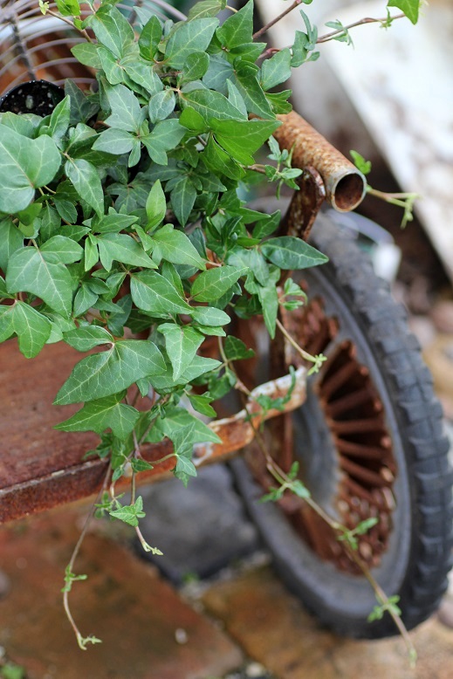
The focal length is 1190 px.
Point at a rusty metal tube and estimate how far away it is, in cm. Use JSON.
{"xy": [322, 161], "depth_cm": 76.1}
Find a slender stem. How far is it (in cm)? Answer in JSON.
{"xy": [354, 24], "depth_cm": 76.6}
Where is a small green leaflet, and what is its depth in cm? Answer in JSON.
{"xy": [111, 371], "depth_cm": 70.1}
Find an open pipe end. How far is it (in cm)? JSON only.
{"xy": [346, 189], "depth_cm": 76.1}
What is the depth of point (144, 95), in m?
0.706
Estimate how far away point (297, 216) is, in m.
0.805
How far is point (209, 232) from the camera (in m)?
0.755
